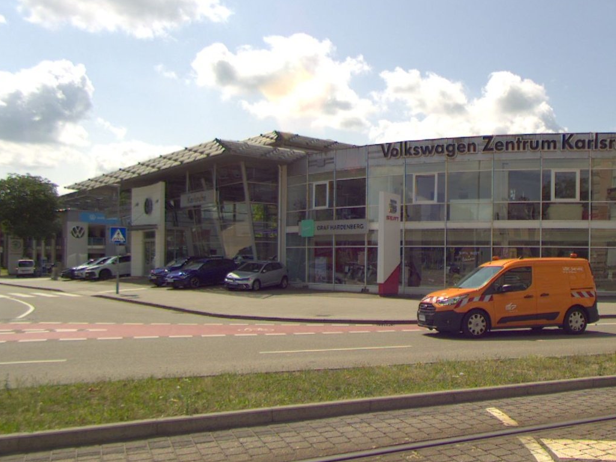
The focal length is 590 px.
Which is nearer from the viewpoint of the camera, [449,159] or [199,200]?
[449,159]

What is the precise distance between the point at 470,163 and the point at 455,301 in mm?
16871

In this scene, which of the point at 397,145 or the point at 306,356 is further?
the point at 397,145

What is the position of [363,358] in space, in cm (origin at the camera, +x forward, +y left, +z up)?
(918, -88, -193)

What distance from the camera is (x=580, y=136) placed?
25637mm

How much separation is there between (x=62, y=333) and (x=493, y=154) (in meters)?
20.1

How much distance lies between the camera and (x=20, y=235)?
252 ft

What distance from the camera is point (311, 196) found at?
3310 cm

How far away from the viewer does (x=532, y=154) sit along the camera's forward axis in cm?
2684

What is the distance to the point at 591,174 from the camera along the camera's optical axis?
29.2m

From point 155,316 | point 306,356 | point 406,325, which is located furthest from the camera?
point 155,316

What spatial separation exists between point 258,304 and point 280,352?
11.5m

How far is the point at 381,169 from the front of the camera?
31.0 metres

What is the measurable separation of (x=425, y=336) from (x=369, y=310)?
6.75m

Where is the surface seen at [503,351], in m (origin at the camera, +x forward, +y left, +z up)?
(9.87, -3.40, -2.01)

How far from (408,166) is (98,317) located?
1782 centimetres

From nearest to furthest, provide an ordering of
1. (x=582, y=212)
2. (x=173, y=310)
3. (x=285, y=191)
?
(x=173, y=310) → (x=582, y=212) → (x=285, y=191)

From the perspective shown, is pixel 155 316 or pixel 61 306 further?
pixel 61 306

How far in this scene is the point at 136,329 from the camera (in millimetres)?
13980

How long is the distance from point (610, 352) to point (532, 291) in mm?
4611

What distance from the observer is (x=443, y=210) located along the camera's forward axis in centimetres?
2786

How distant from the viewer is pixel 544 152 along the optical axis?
26077mm

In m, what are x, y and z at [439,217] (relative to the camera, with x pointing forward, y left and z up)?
(27.87, -6.33, 0.61)
